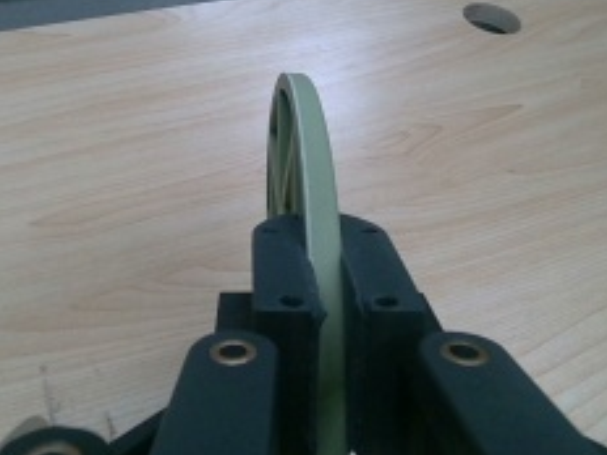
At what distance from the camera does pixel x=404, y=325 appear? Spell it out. eight centimetres
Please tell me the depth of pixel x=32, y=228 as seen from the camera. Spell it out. twenty-seven centimetres
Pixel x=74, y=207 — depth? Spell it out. twenty-nine centimetres
